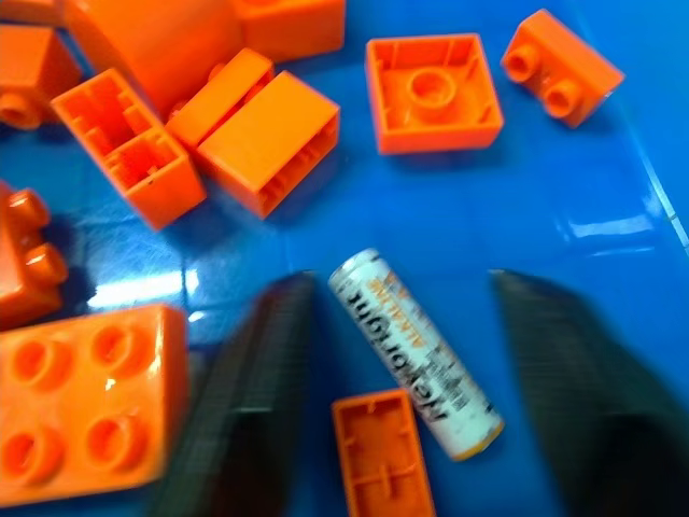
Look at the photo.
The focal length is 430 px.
What is the longest dimension of the battery near (465, 422)?

5.0 centimeters.

The battery near (465, 422): how wide?

1.4 centimeters.

